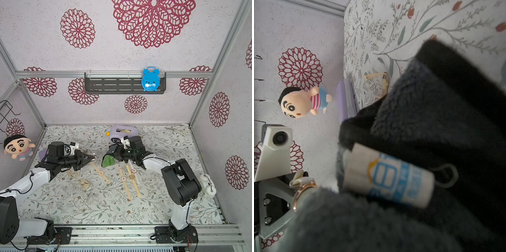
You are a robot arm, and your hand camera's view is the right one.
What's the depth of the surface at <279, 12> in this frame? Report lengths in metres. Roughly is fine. 0.48
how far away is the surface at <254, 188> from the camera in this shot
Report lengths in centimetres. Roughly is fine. 17
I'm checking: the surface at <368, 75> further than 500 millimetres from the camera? No.
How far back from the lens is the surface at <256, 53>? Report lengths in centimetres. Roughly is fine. 46
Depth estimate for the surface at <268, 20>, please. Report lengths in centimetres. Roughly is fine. 47
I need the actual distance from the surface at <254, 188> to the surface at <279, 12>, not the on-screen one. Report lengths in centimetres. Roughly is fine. 60
